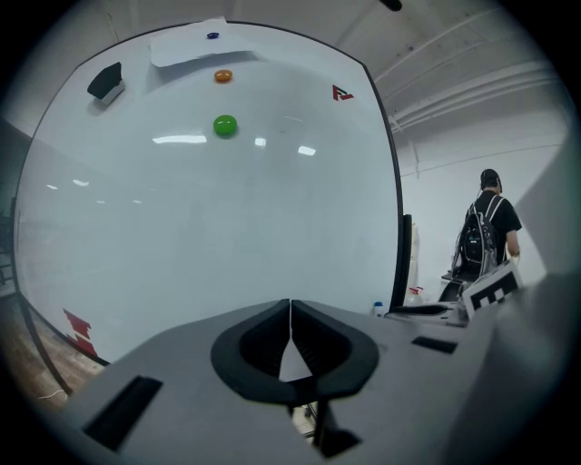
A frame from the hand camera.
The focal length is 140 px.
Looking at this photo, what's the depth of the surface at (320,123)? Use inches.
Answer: about 7.5 in
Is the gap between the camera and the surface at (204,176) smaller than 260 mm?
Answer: yes
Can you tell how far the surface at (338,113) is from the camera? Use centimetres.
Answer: about 20.4 cm
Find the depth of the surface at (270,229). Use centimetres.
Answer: about 16.5 cm
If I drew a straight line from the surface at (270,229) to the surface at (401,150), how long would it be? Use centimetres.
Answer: about 296.9 cm
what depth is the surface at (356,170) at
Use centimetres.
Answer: about 21.1 cm
